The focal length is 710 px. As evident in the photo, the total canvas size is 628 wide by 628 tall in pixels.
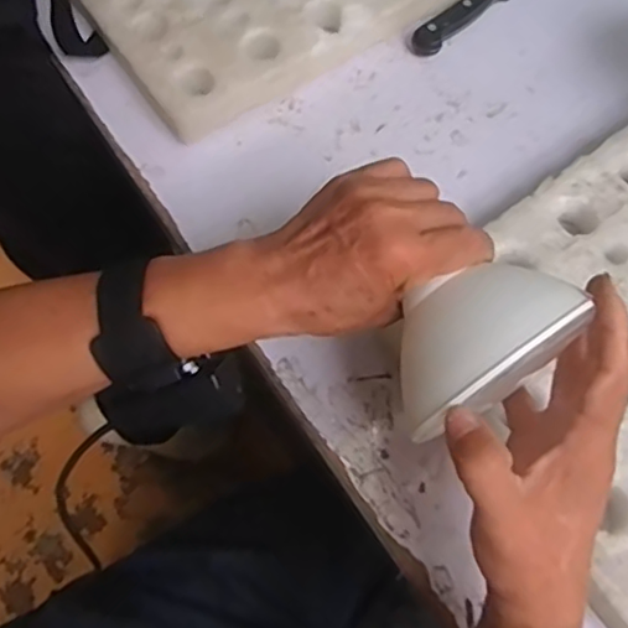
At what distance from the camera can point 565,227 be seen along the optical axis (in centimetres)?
47.4

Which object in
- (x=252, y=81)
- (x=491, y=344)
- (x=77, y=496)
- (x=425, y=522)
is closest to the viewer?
(x=491, y=344)

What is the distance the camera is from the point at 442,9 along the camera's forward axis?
1.930 ft

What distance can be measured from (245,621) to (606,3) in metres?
0.585

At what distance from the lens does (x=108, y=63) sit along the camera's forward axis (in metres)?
0.591

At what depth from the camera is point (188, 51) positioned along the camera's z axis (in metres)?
0.549

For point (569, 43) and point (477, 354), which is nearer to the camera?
point (477, 354)

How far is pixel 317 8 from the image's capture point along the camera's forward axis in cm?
56.2

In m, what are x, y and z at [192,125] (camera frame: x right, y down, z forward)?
(-0.092, -0.145, 0.529)

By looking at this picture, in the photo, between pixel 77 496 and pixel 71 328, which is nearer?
pixel 71 328

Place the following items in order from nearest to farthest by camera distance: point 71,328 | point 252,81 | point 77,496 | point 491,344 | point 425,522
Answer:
1. point 491,344
2. point 71,328
3. point 425,522
4. point 252,81
5. point 77,496

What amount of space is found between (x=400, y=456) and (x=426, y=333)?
0.432ft

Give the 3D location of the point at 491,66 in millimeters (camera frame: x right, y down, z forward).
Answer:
(150, -210, 571)

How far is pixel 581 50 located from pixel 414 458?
0.376 meters

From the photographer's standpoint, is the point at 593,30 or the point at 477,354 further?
the point at 593,30

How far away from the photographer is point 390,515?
0.443 metres

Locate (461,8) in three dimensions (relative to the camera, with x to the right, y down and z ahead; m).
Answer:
(0.129, -0.267, 0.584)

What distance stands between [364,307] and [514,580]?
136 millimetres

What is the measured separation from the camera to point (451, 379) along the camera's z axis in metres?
0.321

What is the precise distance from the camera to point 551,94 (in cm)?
56.1

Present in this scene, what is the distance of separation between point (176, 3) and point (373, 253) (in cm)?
35.7

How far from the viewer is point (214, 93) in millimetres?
531

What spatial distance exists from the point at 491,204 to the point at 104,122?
12.50 inches
